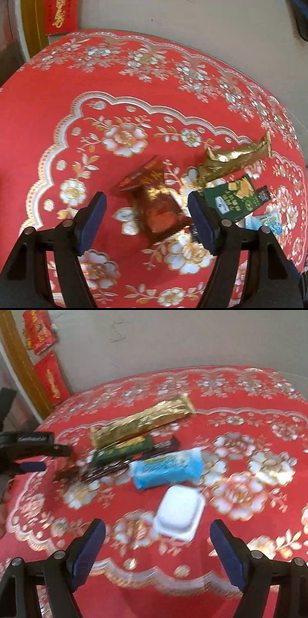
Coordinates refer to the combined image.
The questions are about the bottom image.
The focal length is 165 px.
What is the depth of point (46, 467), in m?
0.251
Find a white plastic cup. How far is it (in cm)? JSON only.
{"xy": [181, 512], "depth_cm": 14.6}
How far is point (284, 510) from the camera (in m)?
0.131
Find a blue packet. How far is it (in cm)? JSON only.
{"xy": [169, 468], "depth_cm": 17.4}
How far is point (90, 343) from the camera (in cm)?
42.9
